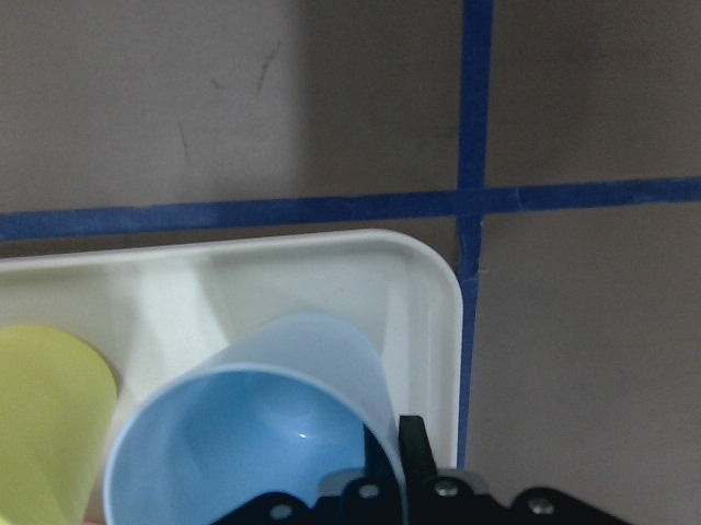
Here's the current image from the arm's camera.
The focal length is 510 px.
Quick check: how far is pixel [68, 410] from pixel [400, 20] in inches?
roughly 6.4 in
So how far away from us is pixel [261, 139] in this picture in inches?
roughly 6.8 in
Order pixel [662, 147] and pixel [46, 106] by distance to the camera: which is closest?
pixel [46, 106]
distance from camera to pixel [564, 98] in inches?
roughly 7.0 in
